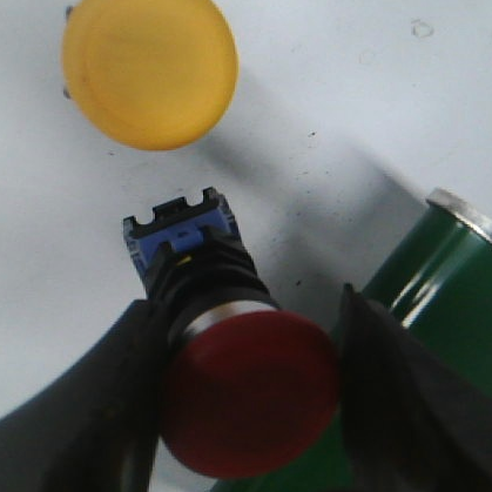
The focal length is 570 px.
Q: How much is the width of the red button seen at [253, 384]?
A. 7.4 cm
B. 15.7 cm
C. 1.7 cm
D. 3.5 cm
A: D
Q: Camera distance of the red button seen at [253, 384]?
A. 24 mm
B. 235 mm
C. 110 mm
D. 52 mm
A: C
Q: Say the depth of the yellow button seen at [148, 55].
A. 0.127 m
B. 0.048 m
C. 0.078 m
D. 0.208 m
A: A
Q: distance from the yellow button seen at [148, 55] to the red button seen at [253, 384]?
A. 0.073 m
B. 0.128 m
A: A
